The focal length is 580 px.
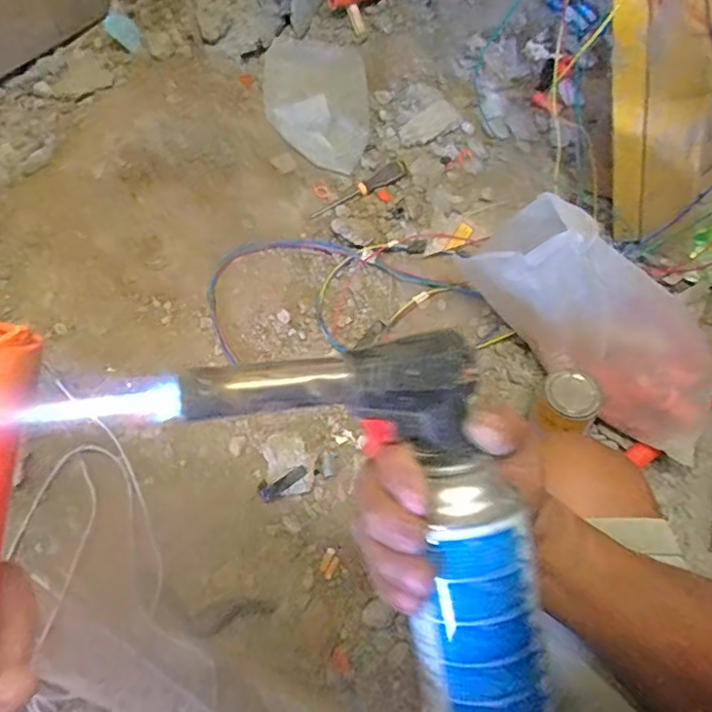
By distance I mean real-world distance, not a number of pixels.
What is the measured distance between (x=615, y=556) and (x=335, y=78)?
3.504 feet

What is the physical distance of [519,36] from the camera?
1306 mm

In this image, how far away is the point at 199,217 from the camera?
0.979m

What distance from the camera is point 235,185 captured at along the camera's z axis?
3.364 ft

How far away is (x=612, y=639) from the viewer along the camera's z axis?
361 millimetres

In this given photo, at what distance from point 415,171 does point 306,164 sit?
21.0 cm

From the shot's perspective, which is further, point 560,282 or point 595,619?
point 560,282

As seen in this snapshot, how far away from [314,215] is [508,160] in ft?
1.334

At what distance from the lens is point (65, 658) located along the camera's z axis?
28.94 inches

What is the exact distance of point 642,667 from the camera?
1.183 ft

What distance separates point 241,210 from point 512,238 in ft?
1.520

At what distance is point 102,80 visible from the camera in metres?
1.159

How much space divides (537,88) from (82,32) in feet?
3.182

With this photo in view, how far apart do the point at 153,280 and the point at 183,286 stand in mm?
48

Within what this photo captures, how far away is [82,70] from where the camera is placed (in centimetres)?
121.6

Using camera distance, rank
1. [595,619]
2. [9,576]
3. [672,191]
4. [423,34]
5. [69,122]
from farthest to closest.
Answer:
[423,34] > [69,122] > [672,191] > [595,619] > [9,576]

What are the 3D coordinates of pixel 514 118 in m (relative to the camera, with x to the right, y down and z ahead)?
(0.323, -0.487, 1.186)

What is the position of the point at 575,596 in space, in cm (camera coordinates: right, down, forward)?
(13.6, 14.9, 35.9)

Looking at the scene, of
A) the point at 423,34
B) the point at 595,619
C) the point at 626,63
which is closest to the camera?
the point at 595,619

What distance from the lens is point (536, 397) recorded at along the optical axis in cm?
92.3

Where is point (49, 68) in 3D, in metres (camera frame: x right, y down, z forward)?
(-0.654, -0.612, 1.235)

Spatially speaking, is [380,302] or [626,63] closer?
[626,63]

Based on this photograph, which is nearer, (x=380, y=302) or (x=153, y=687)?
(x=153, y=687)
